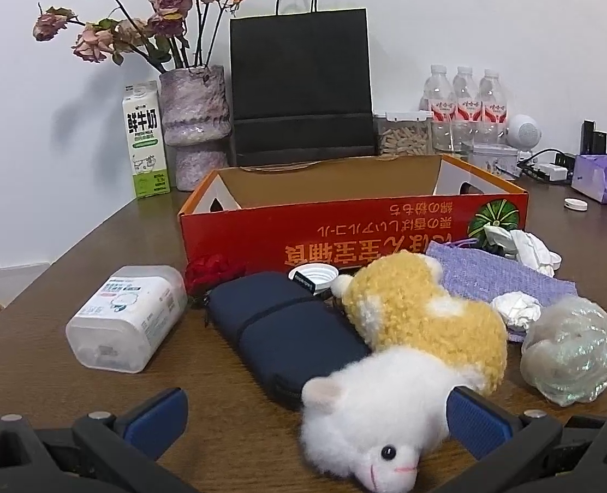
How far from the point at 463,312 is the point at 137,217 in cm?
59.5

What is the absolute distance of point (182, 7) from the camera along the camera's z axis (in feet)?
1.936

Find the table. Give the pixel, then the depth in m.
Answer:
[48,350], 0.291 m

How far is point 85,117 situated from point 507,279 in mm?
932

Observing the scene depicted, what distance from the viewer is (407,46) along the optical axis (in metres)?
0.788

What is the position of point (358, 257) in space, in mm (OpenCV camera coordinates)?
(51, 10, 372)

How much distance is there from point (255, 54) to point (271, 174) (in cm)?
29.7

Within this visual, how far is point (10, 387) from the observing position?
244 millimetres

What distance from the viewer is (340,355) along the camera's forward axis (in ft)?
0.742

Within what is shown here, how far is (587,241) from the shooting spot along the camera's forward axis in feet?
1.408

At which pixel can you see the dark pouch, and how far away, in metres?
(282, 331), 0.249 metres

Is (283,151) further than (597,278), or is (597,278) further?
(283,151)

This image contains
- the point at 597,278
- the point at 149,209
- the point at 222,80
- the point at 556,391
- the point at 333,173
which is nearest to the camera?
the point at 556,391

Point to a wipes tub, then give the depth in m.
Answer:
(127,317), 0.252 m

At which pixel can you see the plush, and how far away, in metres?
(408, 355), 0.182 metres

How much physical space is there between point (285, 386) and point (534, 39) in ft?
3.168

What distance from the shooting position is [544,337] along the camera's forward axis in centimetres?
20.3

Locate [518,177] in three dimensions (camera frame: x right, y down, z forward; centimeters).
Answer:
(43.5, -15.0, 74.4)

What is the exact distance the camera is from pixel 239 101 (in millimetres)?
732

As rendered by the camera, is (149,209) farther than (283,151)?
No

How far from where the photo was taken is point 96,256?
496 mm

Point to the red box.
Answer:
(353,221)
